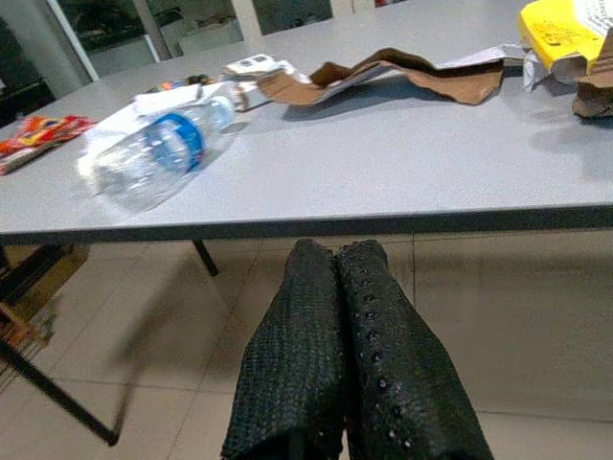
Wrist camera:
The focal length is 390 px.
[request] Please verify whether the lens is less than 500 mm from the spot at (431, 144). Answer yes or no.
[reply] Yes
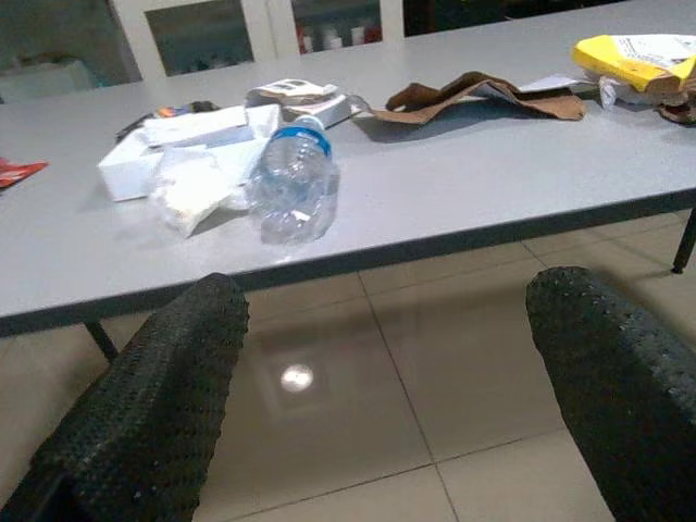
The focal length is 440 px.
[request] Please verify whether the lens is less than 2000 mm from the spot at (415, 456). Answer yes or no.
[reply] Yes
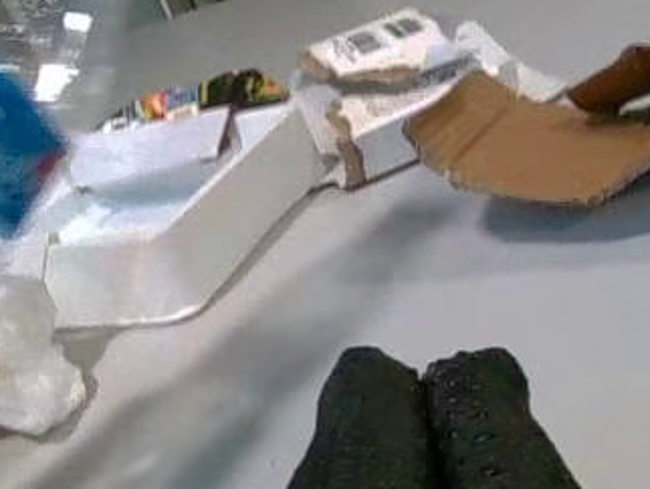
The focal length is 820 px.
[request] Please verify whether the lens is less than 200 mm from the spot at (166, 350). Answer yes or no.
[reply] No
